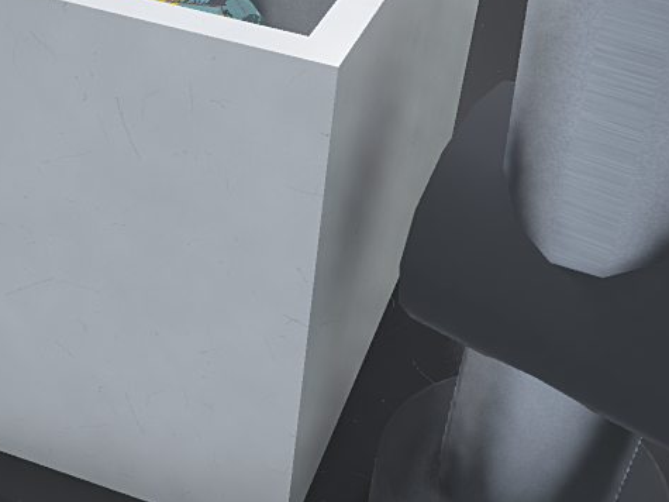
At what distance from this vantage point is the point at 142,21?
29.3 cm

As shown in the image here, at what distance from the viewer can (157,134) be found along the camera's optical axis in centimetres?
31.5

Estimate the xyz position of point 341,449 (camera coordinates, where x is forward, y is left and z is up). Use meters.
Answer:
(0.462, -0.003, -0.088)

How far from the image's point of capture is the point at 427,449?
1.384 feet

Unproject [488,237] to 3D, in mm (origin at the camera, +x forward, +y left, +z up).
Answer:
(315, -47, 4)

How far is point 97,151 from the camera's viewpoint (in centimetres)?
32.7

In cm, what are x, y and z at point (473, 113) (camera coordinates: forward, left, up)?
(32.9, -4.4, 4.4)

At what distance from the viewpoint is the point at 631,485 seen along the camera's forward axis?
418 millimetres

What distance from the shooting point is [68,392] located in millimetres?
404

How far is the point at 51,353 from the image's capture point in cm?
39.3

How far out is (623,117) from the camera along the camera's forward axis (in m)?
0.260

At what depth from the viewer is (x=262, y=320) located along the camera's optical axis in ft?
1.142
